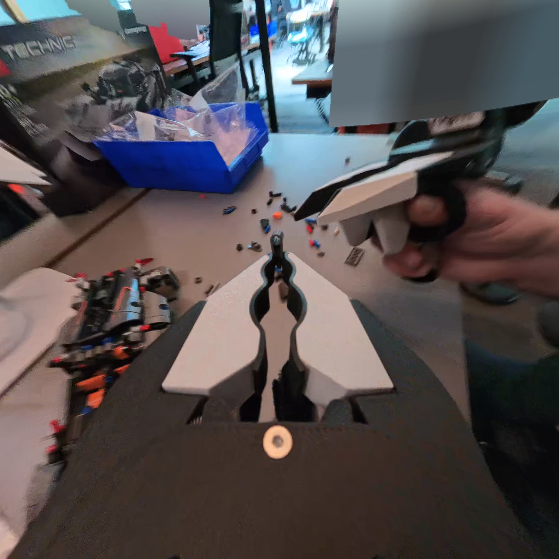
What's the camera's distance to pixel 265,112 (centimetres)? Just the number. 303.4
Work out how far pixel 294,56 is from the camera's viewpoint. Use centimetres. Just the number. 454.2
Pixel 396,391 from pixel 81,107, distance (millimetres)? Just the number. 657
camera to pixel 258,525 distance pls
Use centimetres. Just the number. 3.9
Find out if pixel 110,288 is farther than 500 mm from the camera No
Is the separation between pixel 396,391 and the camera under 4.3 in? Yes
